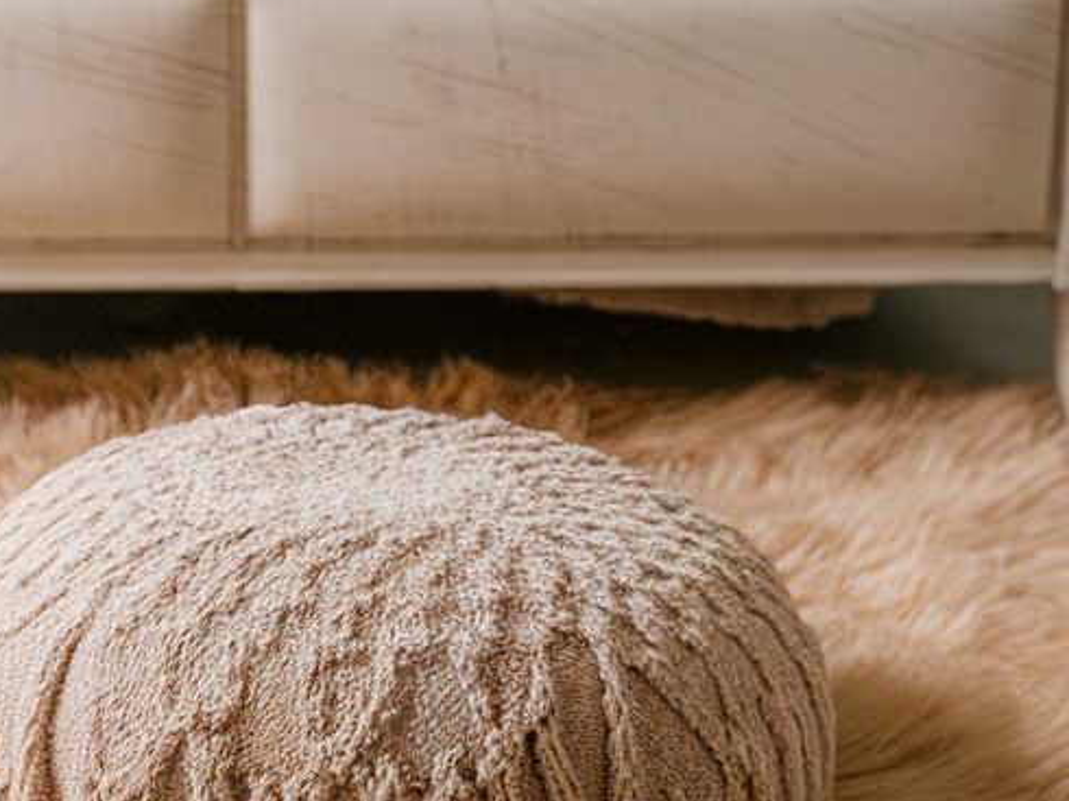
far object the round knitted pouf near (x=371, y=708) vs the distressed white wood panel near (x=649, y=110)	the distressed white wood panel
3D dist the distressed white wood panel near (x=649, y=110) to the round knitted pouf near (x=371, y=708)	1.106 m
